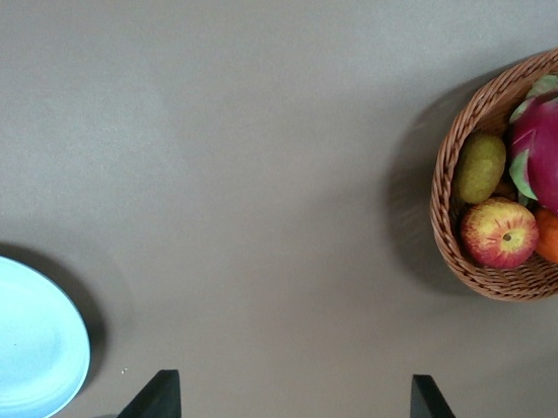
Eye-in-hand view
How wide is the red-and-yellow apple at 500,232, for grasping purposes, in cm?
7.0 cm

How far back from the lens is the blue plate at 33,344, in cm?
40.7 cm

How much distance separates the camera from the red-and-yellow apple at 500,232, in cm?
37.5 cm

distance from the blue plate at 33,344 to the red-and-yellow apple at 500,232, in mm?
487 mm

